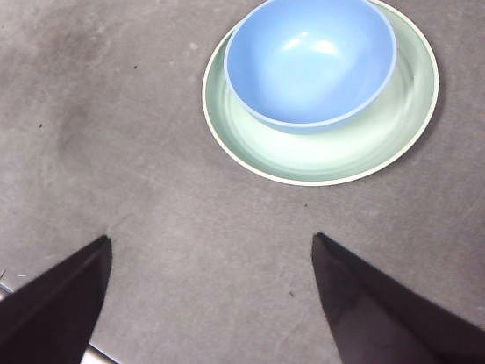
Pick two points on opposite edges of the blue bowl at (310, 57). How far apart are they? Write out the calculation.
True span: about 13.1 cm
Opposite edges: (243, 102), (379, 11)
Span in pixels = sqrt((379 - 243)^2 + (102 - 11)^2) = 164 px
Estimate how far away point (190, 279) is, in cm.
32.8
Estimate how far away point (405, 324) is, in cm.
7.4
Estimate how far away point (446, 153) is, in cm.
32.0
